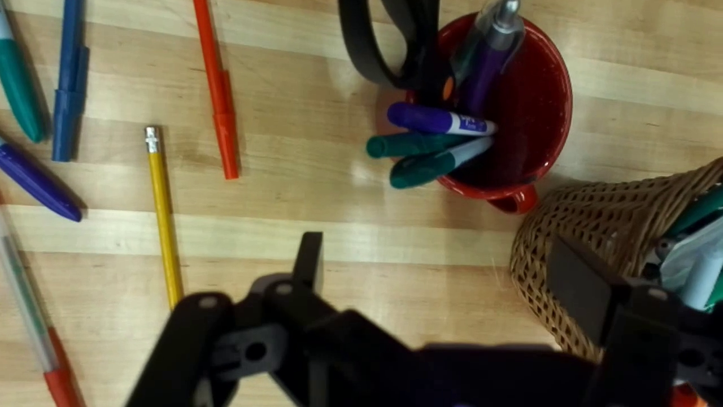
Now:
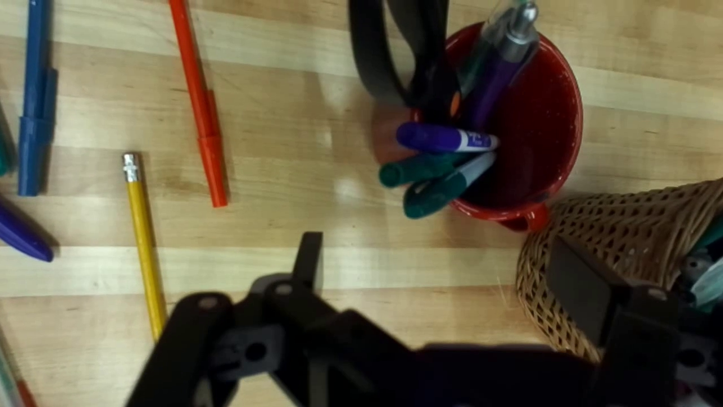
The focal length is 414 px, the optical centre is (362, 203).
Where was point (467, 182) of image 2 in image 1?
[457, 161]
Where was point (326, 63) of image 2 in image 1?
[334, 48]
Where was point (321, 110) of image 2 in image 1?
[328, 92]
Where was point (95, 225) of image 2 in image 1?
[119, 191]
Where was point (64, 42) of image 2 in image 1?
[96, 22]
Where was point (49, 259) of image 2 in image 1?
[78, 219]
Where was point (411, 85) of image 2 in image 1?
[402, 68]
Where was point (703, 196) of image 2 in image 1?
[680, 183]
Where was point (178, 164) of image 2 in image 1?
[194, 138]
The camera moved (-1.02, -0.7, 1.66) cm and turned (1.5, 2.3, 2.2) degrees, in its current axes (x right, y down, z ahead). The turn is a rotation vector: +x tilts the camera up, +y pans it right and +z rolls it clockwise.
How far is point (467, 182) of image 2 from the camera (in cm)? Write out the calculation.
Match in image 1: (457, 161)
Lens distortion: small
Without the rotation = (457, 161) rotated by (-1.5, -2.3, -2.2) degrees = (438, 169)
Shift in x = 438 - 467 = -29 px
Pixels from centre = 438 - 362 = 76 px
Depth = (focal length × move right - pixels from centre × move ahead) / shift = (414 × (-1.02) - 76 × 1.66) / (-29) = (-422.28 - 126.16) / (-29) = -548.44 / (-29) = 18.9 cm
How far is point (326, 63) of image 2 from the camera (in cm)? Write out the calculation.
Match in image 1: (334, 48)
Lens distortion: small
Without the rotation = (334, 48) rotated by (-1.5, -2.3, -2.2) degrees = (312, 61)
Shift in x = 312 - 326 = -14 px
Pixels from centre = 312 - 362 = -50 px
Depth = (focal length × move right - pixels from centre × move ahead) / shift = (414 × (-1.02) - (-50) × 1.66) / (-14) = (-422.28 - (-83)) / (-14) = -339.28 / (-14) = 24.2 cm
